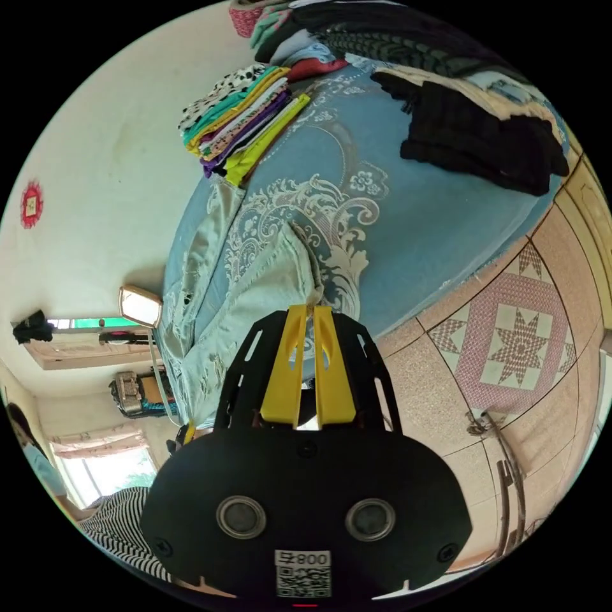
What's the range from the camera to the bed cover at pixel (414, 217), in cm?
20.3 cm.
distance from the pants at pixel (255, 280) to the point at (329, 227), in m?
0.197 m.
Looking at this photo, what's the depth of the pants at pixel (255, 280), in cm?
38.2 cm.
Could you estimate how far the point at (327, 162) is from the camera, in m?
0.281 m.
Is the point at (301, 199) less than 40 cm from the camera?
Yes.
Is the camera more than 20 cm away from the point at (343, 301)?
Yes.
